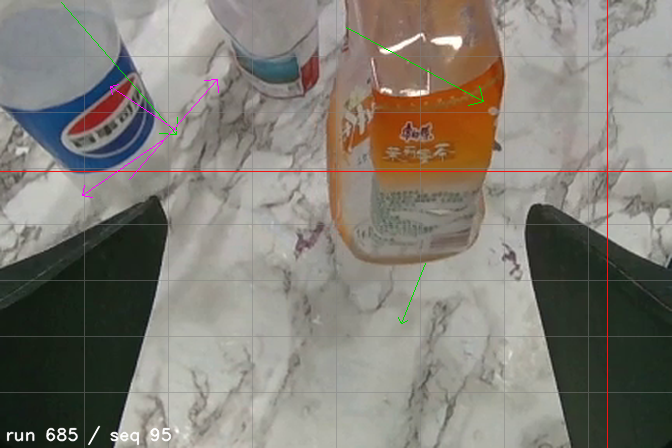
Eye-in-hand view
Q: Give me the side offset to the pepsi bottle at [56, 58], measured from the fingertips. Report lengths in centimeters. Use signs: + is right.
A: -12.1
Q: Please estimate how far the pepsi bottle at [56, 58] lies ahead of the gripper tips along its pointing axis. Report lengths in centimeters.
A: 10.3
